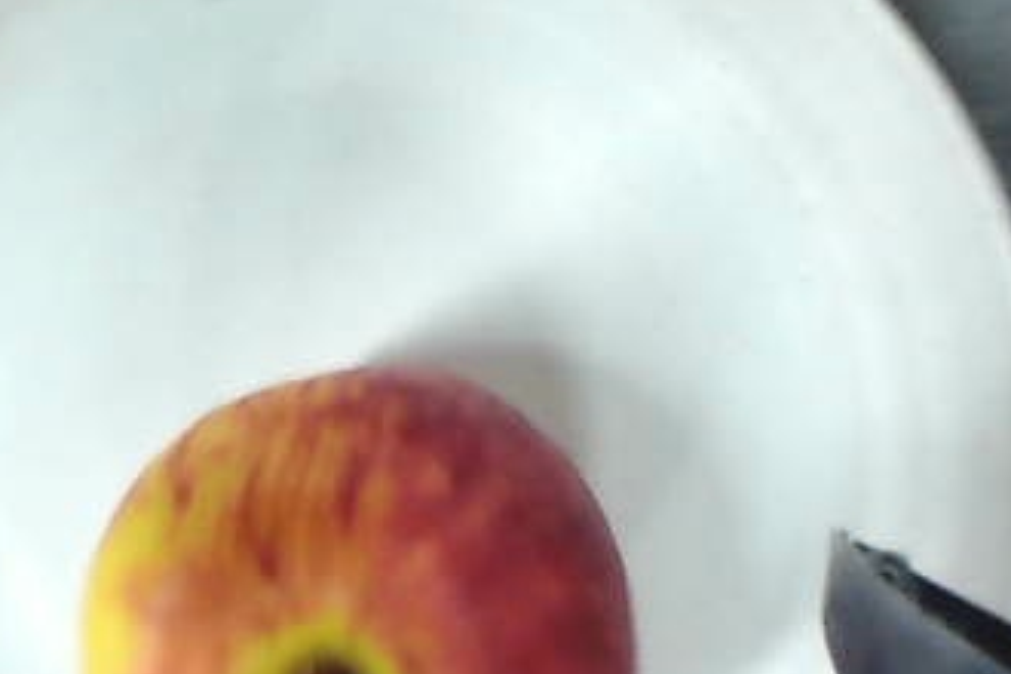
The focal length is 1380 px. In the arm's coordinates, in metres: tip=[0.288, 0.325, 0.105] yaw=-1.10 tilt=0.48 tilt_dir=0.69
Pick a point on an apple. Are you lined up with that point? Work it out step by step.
Apple: pixel (363, 644)
Where the gripper would land: (402, 550)
Offset right in the picture ≈ -0.005 m
Offset up in the picture ≈ -0.011 m
Picture right, in the arm's axes = (cos(yaw), sin(yaw)) = (cos(-1.10), sin(-1.10)) = (0.454, -0.891)
Picture up, in the arm's axes = (-sin(yaw), cos(yaw)) = (0.891, 0.454)
Move = offset right · picture right + offset up · picture up = -0.005 · (0.454, -0.891) + (-0.011) · (0.891, 0.454) = (-0.012, -0.001) m
Target = tip + move = (0.288, 0.325) + (-0.012, -0.001) = (0.276, 0.324) m
Distance to move = √((-0.012)² + (-0.001)²) = 0.012 m
Lined up (within 0.02 m)? 0.012 < 0.02, so yes
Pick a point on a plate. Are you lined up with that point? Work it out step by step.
Plate: pixel (295, 32)
Where the gripper would land: (402, 550)
Offset right in the picture ≈ -0.023 m
Offset up in the picture ≈ 0.076 m
Picture right, in the arm's axes = (cos(yaw), sin(yaw)) = (cos(-1.10), sin(-1.10)) = (0.454, -0.891)
Picture up, in the arm's axes = (-sin(yaw), cos(yaw)) = (0.891, 0.454)
Move = offset right · picture right + offset up · picture up = -0.023 · (0.454, -0.891) + 0.076 · (0.891, 0.454) = (0.057, 0.055) m
Target = tip + move = (0.288, 0.325) + (0.057, 0.055) = (0.345, 0.380) m
Distance to move = √(0.057² + 0.055²) = 0.079 m
Lined up (within 0.02 m)? 0.079 ≥ 0.02, so no
